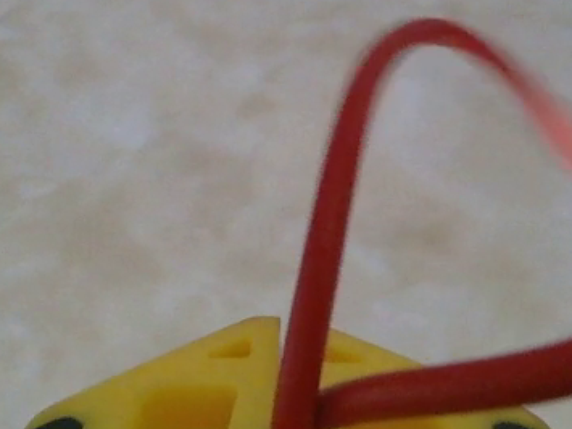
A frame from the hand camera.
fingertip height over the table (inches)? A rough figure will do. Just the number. 4
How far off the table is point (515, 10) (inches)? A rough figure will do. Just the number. 0
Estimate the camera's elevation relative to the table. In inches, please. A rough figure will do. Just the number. 8
